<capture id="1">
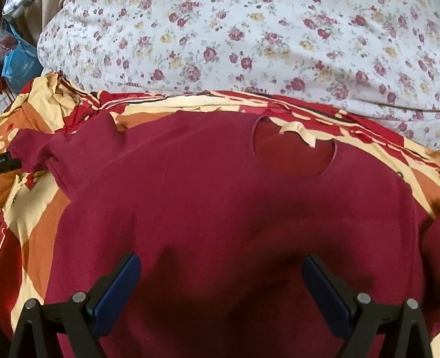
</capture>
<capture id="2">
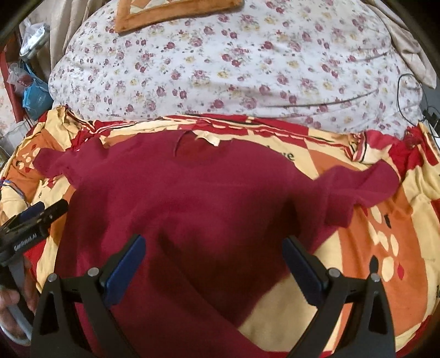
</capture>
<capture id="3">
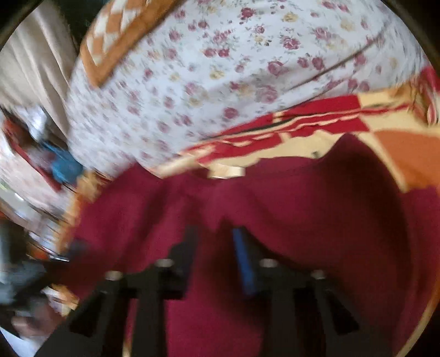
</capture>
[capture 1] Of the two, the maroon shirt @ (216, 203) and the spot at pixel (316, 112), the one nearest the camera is the maroon shirt @ (216, 203).
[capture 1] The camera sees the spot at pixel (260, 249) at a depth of 12.4 centimetres.
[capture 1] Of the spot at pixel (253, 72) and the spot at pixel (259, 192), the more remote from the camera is the spot at pixel (253, 72).
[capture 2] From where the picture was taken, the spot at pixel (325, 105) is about 30.3 centimetres away.
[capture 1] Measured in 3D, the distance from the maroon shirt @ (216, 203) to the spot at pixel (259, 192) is 3.8 centimetres.
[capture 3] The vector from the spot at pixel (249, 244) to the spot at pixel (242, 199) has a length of 5.3 centimetres.
